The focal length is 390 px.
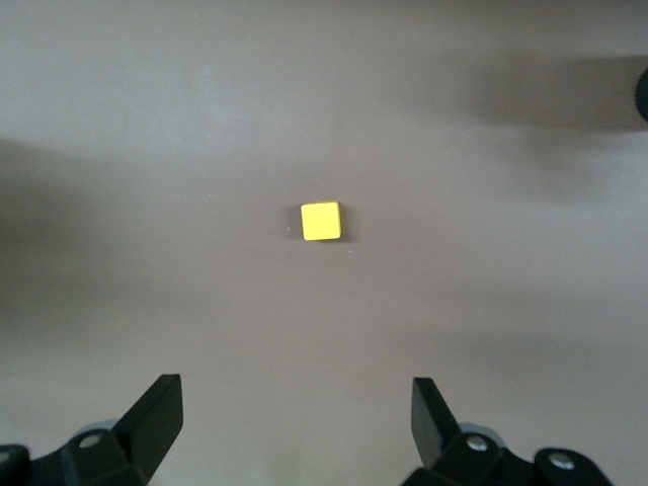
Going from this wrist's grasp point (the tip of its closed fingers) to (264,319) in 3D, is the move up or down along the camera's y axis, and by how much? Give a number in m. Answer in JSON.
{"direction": "down", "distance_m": 0.059}

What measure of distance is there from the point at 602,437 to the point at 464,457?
68.5 cm

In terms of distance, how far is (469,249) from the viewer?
1.886ft

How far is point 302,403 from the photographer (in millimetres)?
641

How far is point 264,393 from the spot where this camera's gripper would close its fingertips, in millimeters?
522

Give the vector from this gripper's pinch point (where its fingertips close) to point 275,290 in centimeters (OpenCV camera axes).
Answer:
(-6.8, 1.1, 44.9)

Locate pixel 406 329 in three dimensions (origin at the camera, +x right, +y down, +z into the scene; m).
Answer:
(0.123, 0.131, 0.604)

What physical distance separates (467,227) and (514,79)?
21.1 centimetres

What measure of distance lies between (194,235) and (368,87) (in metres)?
0.34

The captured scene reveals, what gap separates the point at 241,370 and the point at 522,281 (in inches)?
18.10

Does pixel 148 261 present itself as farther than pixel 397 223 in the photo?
Yes

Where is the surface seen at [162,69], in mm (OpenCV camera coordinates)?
(-241, -258, 571)

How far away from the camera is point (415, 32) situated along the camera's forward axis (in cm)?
53.3

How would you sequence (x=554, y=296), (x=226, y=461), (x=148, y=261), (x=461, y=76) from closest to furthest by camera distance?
(x=461, y=76) → (x=554, y=296) → (x=148, y=261) → (x=226, y=461)

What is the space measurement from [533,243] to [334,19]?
424 millimetres

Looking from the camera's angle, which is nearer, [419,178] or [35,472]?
[35,472]

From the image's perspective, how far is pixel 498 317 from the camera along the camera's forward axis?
1.928 feet

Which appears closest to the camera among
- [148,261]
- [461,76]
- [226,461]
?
[461,76]

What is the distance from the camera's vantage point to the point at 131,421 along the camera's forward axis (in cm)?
11.4

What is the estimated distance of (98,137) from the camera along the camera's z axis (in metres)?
0.60

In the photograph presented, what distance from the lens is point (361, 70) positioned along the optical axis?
1.795 ft

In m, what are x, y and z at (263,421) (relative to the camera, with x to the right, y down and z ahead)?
(-0.105, 0.297, 0.653)

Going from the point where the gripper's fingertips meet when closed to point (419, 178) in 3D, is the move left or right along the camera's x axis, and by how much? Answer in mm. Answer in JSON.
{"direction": "right", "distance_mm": 145}

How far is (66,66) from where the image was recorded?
58.3 cm

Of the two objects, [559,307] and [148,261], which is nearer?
[559,307]

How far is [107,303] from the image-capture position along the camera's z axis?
64.3 cm

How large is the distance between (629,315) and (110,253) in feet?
2.62
